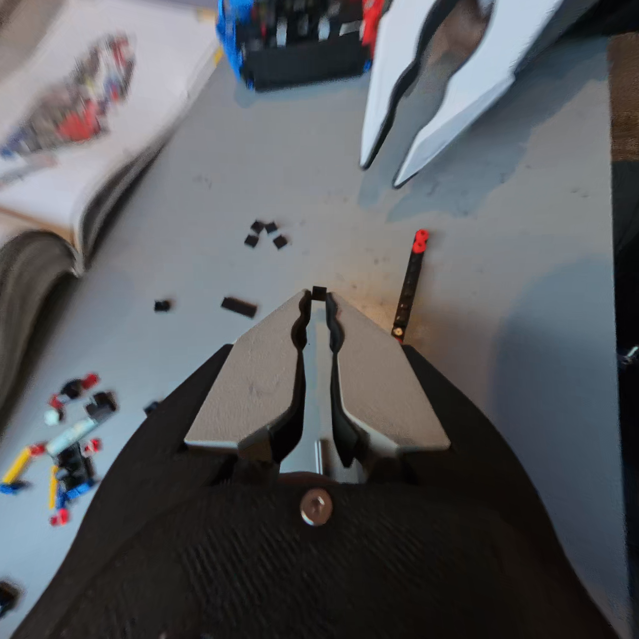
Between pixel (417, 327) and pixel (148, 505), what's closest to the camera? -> pixel (148, 505)
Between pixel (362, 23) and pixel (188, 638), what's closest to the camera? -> pixel (188, 638)
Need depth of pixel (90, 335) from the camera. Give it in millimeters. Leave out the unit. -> 190
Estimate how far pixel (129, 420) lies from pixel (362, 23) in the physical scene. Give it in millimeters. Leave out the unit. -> 306
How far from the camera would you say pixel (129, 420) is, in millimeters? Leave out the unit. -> 172
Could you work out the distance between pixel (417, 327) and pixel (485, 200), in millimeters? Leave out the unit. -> 98
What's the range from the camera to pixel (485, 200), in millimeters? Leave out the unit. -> 176
